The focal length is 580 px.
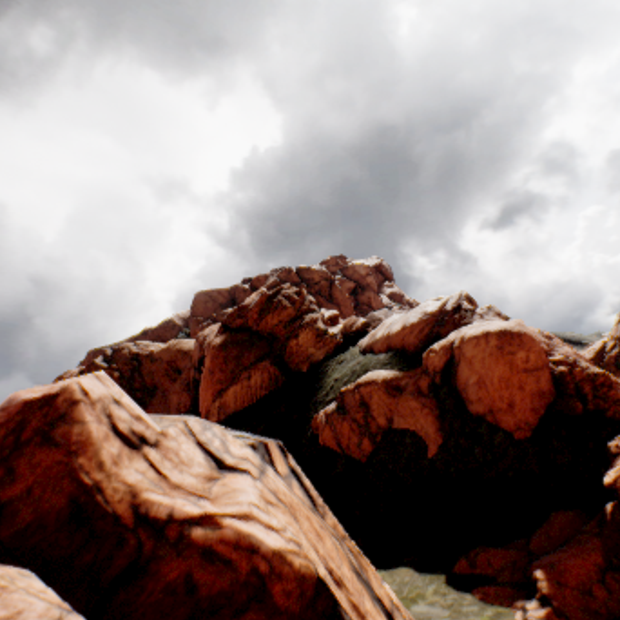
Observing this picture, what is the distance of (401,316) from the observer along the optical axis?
39108mm

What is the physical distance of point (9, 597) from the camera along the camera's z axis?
7687 millimetres

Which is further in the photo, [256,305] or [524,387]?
[256,305]

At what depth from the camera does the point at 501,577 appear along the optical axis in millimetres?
22629

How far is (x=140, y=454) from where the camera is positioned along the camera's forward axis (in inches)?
458

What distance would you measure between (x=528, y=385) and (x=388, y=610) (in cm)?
1490

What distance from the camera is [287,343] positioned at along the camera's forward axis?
46.3 meters

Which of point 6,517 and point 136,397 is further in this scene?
point 136,397

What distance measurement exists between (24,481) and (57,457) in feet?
1.80

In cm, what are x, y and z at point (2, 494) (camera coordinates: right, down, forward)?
(-478, 274, 969)

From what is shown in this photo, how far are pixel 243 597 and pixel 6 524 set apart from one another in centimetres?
382

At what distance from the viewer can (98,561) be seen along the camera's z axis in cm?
973

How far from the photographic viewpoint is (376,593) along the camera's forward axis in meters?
15.8

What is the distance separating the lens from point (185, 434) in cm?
1379

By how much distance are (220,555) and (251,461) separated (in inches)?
159

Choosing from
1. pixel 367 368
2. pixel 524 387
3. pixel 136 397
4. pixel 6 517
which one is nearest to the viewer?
pixel 6 517

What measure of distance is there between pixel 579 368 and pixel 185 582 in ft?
84.9

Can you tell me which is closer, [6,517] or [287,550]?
[6,517]

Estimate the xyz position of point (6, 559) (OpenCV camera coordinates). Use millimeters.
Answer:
(-4266, 3379, 8926)

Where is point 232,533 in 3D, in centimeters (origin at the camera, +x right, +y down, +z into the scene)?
(-128, 359, 1050)

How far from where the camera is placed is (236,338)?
49168 millimetres

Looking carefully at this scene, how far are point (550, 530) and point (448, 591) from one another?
470 centimetres

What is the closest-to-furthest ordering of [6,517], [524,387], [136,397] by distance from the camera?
1. [6,517]
2. [524,387]
3. [136,397]
